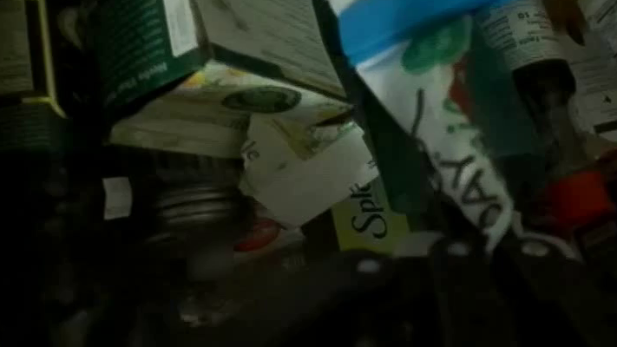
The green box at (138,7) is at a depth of 23.7 centimeters.
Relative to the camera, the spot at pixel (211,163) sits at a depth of 29.6 centimeters.
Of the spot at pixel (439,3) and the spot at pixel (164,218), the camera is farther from the spot at pixel (164,218).
